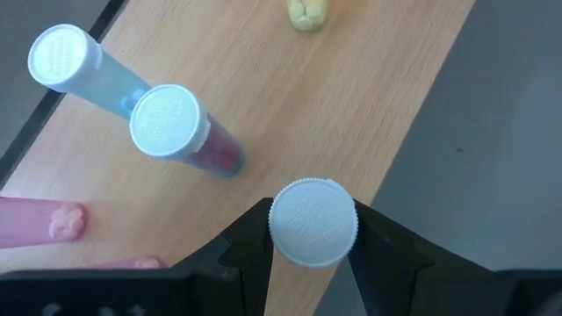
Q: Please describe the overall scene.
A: The camera looks down at a light wooden surface on which two white-capped containers stand, with pink objects at the left and a pale yellow object near the top. A black gripper at the bottom has a white-capped item between its fingers. A plain grey area lies beyond the edge of the wood on the right.
Q: Which object has the greater depth, the red-bodied bottle at pixel (172, 127) or the wooden shelf at pixel (369, 105)?
A: The wooden shelf.
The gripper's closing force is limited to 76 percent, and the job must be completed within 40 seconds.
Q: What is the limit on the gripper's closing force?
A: 76 percent
Q: Give the depth of the white-capped bottle at pixel (313, 221) relative to the camera.
A: Around 3.4 in.
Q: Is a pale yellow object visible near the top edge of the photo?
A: Yes, a pale yellow object is partly visible near the top edge.
Q: Check whether the spot at pixel (183, 111) lies at a greater depth than the spot at pixel (499, 301). Reply YES or NO.
A: YES.
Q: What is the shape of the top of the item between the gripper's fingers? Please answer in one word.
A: Round
